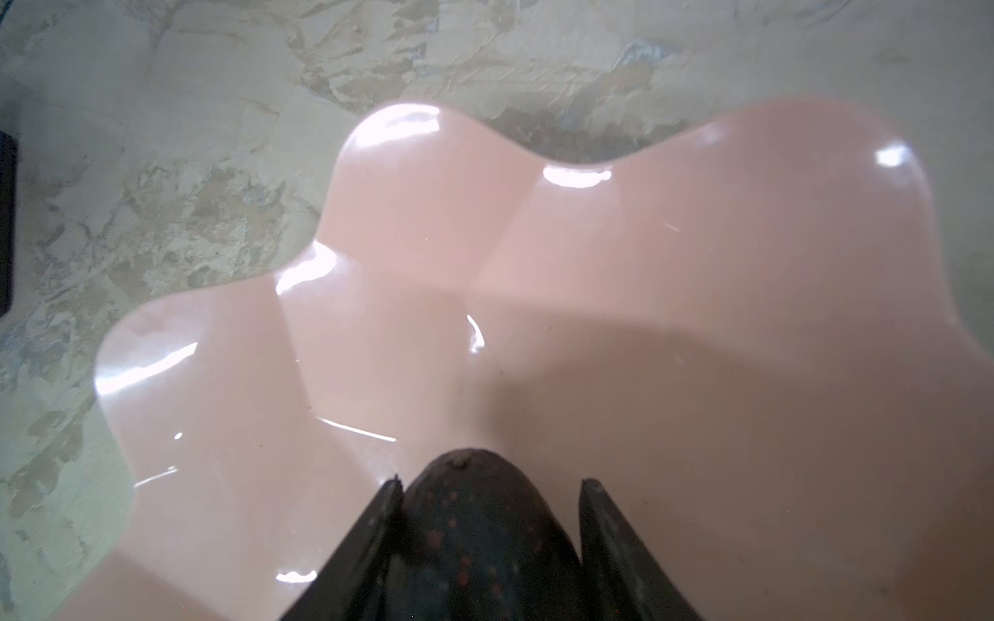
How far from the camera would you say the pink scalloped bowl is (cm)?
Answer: 9.8 cm
